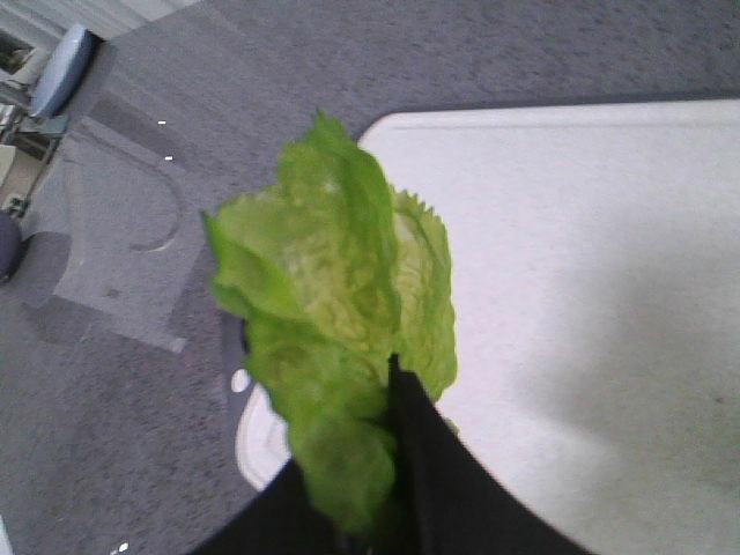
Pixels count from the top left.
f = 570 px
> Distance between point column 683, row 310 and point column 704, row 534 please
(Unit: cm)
~7.0 centimeters
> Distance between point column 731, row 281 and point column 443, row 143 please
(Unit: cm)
~16.4 centimeters
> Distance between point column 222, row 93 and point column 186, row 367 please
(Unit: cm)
~28.9 centimeters
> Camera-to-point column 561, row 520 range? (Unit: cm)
Roughly 19.8 centimeters.
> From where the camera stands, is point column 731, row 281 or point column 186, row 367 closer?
Point column 731, row 281 is in front.
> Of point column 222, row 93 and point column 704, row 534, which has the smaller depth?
point column 704, row 534
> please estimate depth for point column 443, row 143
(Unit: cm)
Approximately 31.5 centimeters.
